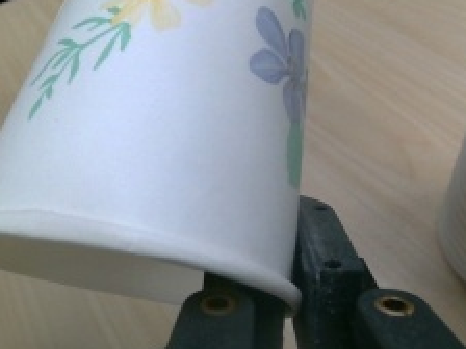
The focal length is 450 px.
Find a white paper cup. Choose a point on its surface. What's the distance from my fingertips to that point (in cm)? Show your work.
Where the fingertips would meet: pixel (274, 231), depth ≈ 11.2 cm
White paper cup: pixel (134, 194), depth ≈ 7.0 cm
Ahead = object depth − fingertip depth = 7.0 − 11.2 = -4.2 cm
Right of the fingertips ≈ -2.5 cm
Down from the fingertips ≈ -0.8 cm
Distance = √(ahead² + right² + down²) = √((-4.2)² + (-2.5)² + (-0.8)²) = 5.0 cm
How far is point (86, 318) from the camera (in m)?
0.194
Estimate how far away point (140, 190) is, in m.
0.070
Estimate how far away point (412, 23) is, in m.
0.290
